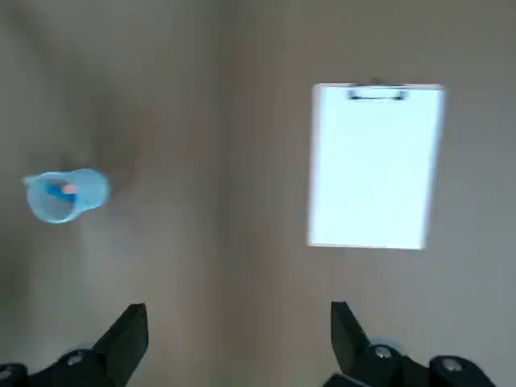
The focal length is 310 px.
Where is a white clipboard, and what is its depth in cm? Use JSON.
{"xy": [376, 133], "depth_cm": 56.6}
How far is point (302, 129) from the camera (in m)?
0.576
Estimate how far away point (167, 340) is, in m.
0.678
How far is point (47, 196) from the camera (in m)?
0.553
